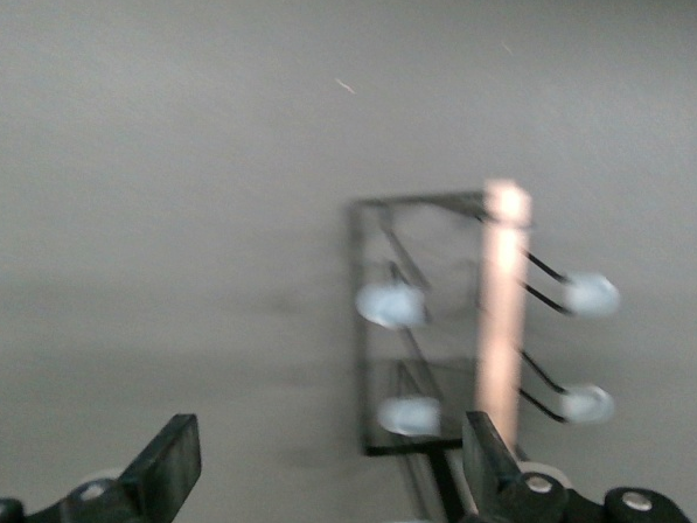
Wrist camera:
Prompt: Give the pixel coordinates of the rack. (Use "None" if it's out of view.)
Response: (451, 336)

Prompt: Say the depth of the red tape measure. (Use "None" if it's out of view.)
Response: None

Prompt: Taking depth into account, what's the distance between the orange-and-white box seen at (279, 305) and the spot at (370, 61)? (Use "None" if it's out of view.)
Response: None

